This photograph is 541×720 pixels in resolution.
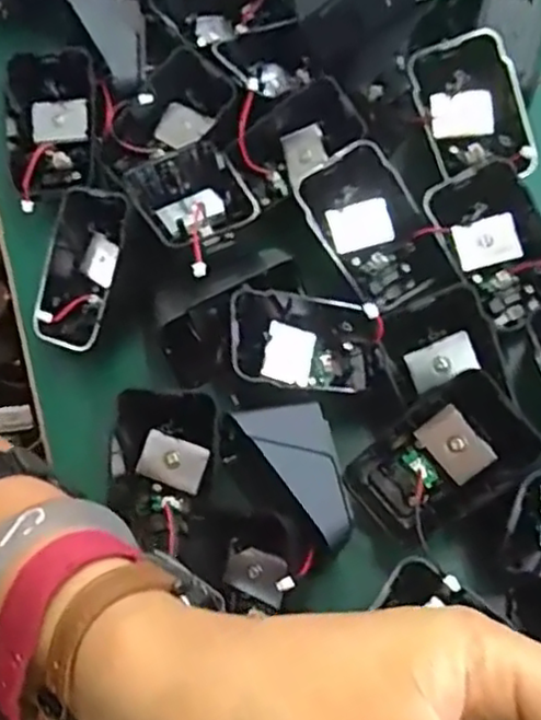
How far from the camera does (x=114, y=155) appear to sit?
0.38m

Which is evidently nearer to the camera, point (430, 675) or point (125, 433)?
point (430, 675)

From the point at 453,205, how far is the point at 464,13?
114mm

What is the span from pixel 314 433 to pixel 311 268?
7.9 centimetres

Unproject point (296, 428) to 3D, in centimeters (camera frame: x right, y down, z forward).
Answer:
(1.1, 2.9, 28.3)

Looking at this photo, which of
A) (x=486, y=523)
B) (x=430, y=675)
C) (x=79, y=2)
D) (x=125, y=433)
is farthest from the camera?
(x=79, y=2)

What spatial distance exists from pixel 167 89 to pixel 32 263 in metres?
0.11

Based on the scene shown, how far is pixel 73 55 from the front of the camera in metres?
0.37

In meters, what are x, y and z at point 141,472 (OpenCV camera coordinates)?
(-0.054, 0.049, 0.298)

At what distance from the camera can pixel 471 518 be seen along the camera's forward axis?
0.26 meters

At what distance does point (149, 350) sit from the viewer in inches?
13.42

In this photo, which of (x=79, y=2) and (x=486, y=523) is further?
(x=79, y=2)

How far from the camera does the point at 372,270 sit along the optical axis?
339 mm

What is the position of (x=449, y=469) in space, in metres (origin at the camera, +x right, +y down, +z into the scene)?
(0.070, 0.045, 0.274)

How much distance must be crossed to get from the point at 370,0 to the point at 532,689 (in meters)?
0.31

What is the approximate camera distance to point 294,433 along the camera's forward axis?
0.28 meters

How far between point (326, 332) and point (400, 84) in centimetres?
14.2

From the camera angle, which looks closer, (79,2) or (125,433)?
(125,433)

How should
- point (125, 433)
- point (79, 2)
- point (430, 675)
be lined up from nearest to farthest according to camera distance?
point (430, 675) < point (125, 433) < point (79, 2)

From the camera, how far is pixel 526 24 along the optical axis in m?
0.37

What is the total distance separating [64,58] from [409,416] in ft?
0.81

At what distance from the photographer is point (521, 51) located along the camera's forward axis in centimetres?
37.0

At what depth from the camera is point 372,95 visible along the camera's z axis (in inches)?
14.67
